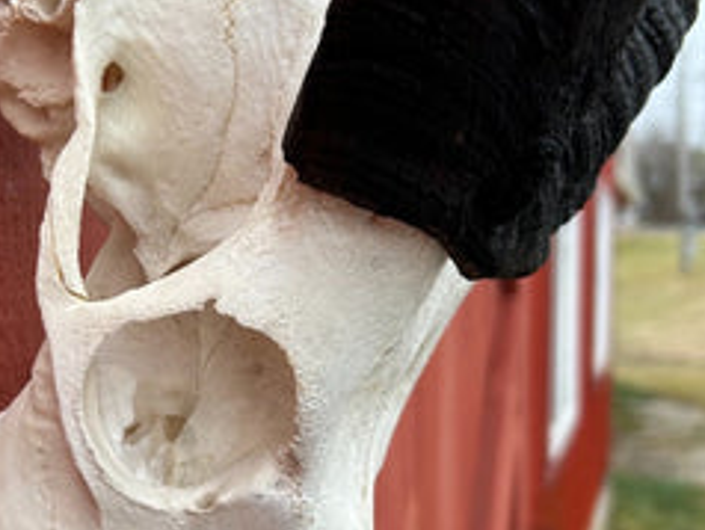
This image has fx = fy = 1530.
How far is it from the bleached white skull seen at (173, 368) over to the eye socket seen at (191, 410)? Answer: 11 mm.
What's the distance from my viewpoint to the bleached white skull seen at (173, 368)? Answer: 340 mm.
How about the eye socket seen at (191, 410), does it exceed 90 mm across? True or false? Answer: False.
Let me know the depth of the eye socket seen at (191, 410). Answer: 344 mm.
